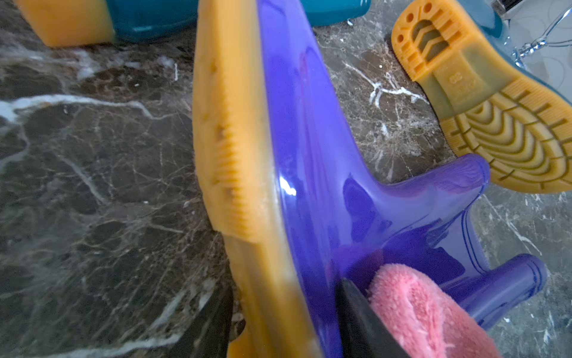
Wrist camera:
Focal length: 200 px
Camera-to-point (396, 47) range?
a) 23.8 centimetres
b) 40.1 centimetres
a)
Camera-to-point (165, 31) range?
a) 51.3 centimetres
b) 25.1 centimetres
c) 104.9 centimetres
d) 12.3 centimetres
d)
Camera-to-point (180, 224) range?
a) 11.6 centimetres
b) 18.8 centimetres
a)
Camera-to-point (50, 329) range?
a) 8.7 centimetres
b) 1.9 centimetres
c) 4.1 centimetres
a)
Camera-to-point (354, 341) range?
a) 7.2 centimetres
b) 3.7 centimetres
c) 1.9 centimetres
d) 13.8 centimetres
a)
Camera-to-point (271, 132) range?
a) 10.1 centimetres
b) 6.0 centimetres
b)
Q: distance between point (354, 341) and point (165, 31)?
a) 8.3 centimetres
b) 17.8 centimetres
b)
